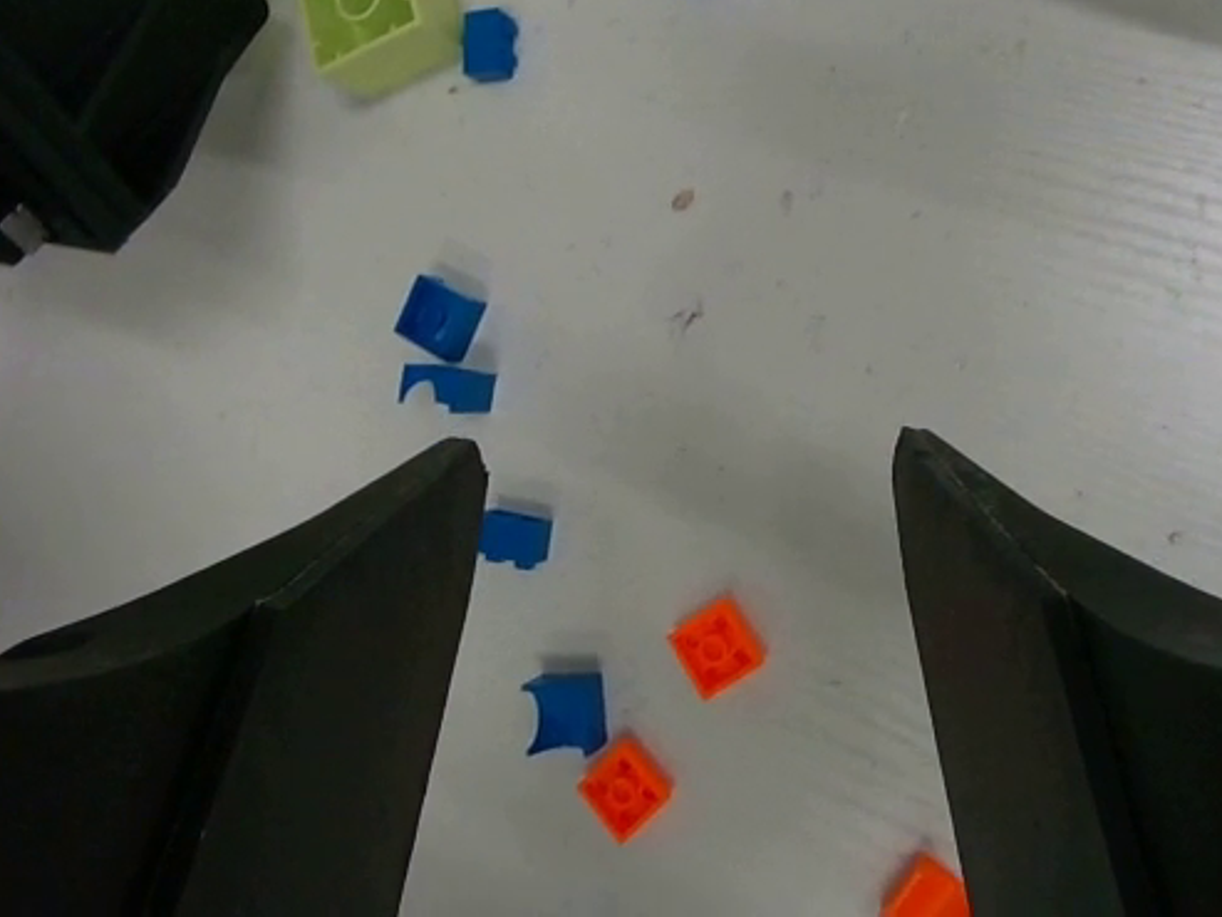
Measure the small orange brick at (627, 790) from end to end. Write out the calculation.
Real size ~ 1.7 cm
Edge pixels: (601, 759), (650, 818)
Apparent size = sqrt((650 - 601)**2 + (818 - 759)**2) = 77 px
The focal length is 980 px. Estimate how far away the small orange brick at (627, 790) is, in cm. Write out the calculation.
Distance from the camera = focal length * real size / apparent size = 980 * 1.7 / 77 = 21.6 cm
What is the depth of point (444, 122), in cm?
24.8
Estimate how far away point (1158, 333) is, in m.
0.191
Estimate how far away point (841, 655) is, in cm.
20.6
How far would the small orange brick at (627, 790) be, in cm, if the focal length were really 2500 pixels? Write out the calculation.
Distance from the camera = focal length * real size / apparent size = 2500 * 1.7 / 77 = 55.2 cm
